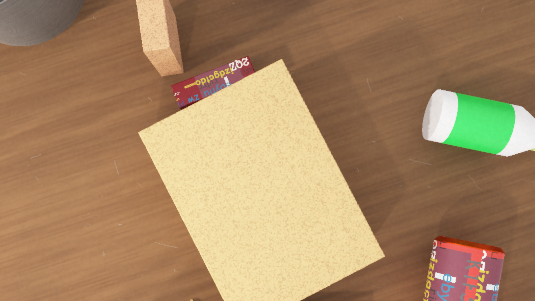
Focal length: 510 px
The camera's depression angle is 85 degrees.
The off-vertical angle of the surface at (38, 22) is 5 degrees.
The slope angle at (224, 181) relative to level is 0 degrees.
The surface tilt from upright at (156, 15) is 90 degrees.
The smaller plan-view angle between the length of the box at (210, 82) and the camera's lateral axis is 22 degrees.
